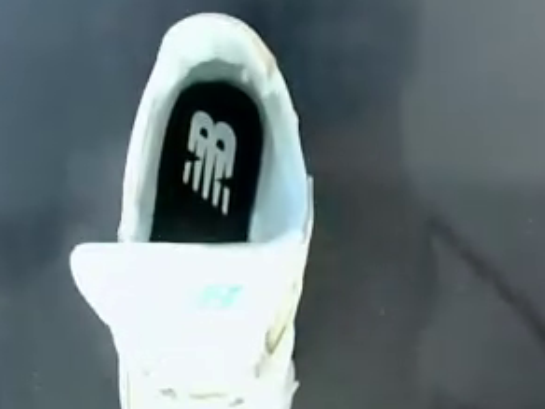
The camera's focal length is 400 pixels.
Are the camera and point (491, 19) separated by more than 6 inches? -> yes
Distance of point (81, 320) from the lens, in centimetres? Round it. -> Around 25 centimetres.
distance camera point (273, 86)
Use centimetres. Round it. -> The depth is 18 centimetres.
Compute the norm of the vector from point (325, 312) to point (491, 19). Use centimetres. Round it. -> About 33 centimetres.
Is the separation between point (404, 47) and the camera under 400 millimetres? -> yes
